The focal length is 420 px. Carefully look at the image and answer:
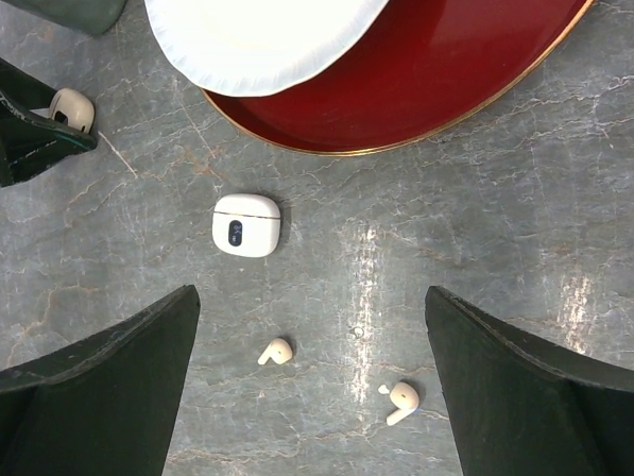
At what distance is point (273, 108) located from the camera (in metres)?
0.300

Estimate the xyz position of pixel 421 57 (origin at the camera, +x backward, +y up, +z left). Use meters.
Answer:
(-0.256, 0.112, -0.065)

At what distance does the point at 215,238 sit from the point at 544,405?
10.42 inches

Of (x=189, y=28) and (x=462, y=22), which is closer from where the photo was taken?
(x=462, y=22)

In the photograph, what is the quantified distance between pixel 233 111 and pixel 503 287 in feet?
0.704

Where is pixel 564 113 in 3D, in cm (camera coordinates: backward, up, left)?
(-22.7, 6.9, -13.7)

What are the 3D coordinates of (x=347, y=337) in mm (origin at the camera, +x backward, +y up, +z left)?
(-286, -68, -21)

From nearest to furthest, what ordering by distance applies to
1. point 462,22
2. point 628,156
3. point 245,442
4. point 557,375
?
point 557,375 → point 628,156 → point 462,22 → point 245,442

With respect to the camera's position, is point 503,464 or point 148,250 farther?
point 148,250

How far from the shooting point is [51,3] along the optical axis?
331mm

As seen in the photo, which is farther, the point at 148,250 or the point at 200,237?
the point at 148,250

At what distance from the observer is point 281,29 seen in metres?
0.277

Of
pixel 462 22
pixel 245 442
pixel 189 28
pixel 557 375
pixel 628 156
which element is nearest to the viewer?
pixel 557 375

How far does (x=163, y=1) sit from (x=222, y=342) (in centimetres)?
26.0

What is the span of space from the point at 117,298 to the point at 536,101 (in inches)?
14.61

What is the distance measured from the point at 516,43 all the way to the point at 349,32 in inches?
3.72

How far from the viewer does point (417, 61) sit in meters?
0.257

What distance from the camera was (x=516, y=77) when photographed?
0.704ft

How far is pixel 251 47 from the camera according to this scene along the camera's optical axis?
0.278m

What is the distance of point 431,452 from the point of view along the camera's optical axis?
0.262m

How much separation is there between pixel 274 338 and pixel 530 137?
0.217 meters

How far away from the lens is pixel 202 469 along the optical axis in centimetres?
34.5

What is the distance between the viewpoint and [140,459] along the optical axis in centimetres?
10.0
